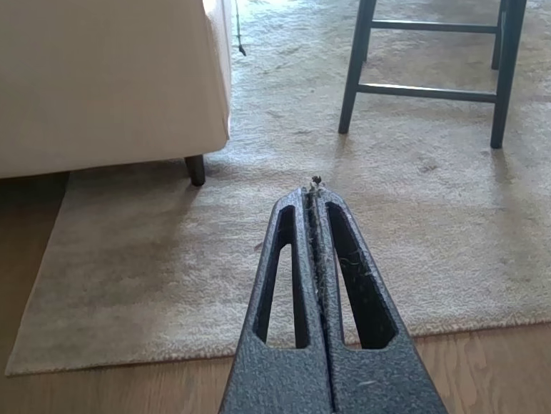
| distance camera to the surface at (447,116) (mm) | 1221 |
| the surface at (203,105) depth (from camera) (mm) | 888 |
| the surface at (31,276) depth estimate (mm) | 967 |
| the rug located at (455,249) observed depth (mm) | 923 |
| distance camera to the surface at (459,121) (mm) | 1202 |
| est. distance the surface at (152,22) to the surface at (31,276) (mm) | 590 |
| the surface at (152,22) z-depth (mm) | 766 |
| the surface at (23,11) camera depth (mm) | 737 |
